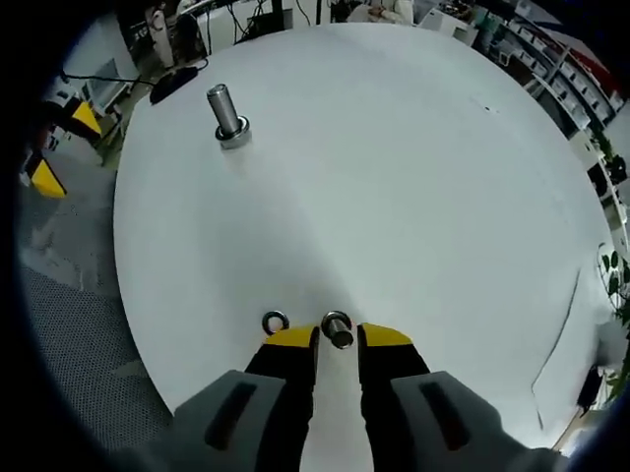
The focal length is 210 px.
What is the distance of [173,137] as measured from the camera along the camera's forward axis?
0.198 meters

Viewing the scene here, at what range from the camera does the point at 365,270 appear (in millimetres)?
150

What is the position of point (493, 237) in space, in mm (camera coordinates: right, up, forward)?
(167, -3, 162)

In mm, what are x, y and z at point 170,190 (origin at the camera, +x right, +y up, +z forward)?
(-166, 47, 170)

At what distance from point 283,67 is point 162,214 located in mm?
280

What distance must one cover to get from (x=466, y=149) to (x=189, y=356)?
357 millimetres

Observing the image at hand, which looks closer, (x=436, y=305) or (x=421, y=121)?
(x=436, y=305)

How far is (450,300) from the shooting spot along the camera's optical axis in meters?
0.143

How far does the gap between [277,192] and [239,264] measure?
0.219 feet

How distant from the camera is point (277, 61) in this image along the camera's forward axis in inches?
10.14

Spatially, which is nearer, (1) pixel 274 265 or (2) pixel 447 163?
(1) pixel 274 265

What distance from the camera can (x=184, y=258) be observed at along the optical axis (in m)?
0.148

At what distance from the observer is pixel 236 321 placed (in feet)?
0.443

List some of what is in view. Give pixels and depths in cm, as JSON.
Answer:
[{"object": "stud", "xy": [226, 113], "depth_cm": 14.9}, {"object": "small metal washer", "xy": [276, 322], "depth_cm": 13.6}]

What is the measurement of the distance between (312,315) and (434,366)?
0.108 metres

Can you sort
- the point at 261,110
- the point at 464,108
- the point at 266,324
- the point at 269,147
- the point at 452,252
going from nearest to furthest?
the point at 266,324 → the point at 452,252 → the point at 269,147 → the point at 261,110 → the point at 464,108

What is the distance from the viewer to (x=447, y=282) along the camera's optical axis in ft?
0.485

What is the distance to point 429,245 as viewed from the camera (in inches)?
6.21
